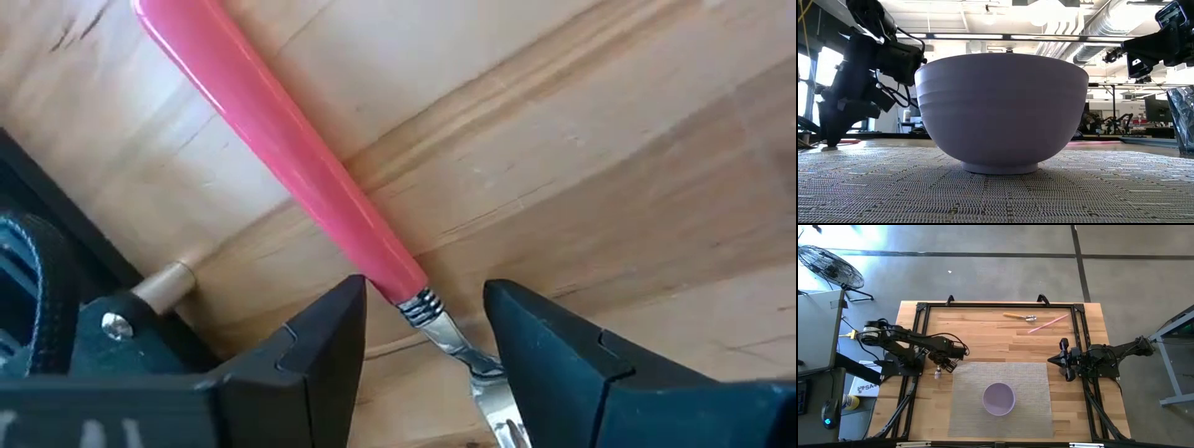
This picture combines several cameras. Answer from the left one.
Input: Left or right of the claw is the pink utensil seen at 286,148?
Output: left
